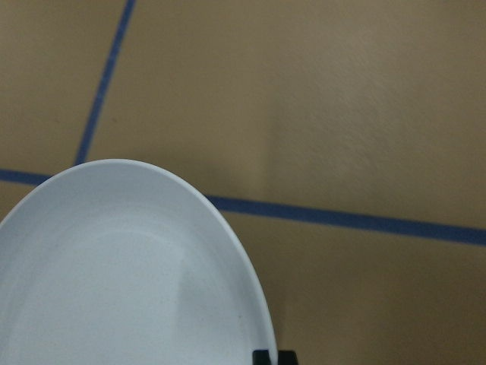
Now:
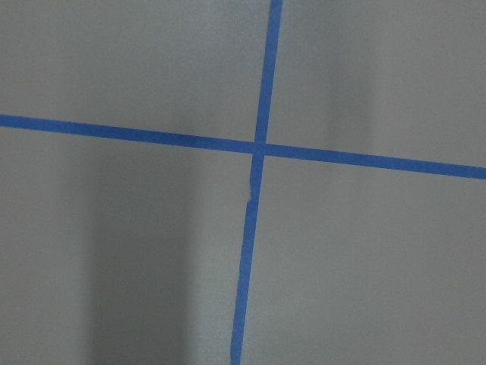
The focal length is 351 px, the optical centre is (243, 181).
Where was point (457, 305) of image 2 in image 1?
out of view
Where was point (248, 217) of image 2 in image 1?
out of view
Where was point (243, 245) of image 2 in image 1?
out of view
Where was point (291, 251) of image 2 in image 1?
out of view
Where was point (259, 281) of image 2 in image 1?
out of view
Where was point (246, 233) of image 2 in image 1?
out of view
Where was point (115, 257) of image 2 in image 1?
out of view
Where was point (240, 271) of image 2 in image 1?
out of view
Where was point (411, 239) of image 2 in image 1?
out of view
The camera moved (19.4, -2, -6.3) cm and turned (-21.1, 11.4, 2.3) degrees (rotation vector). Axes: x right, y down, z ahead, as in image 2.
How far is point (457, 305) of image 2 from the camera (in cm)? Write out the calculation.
Match in image 1: out of view, so can't triangulate
Depth ≈ 31.1 cm
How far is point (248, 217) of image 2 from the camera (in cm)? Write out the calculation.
Match in image 1: out of view, so can't triangulate
Depth ≈ 30.3 cm
